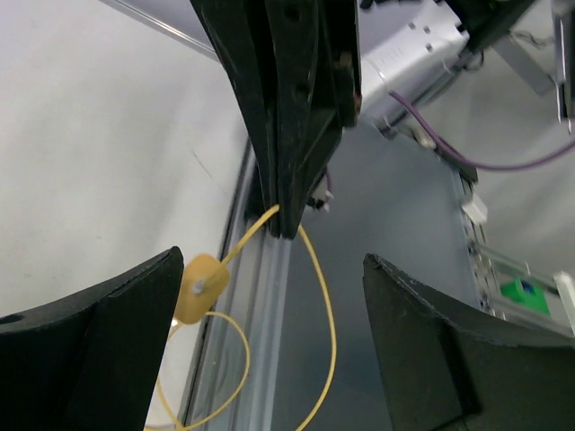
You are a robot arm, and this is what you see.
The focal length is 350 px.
Between point (x=261, y=90) and point (x=408, y=182), the one lying at greater depth is point (x=408, y=182).
Point (x=209, y=64) sits 63cm from the camera.
From the lens, point (x=482, y=241) is about 79cm away.
Looking at point (x=256, y=84) and point (x=419, y=379), the camera sits closer to point (x=419, y=379).
The camera is separated from point (x=108, y=99) by 49cm.
The Euclidean distance from point (x=408, y=182) to point (x=256, y=84) measures 65cm.
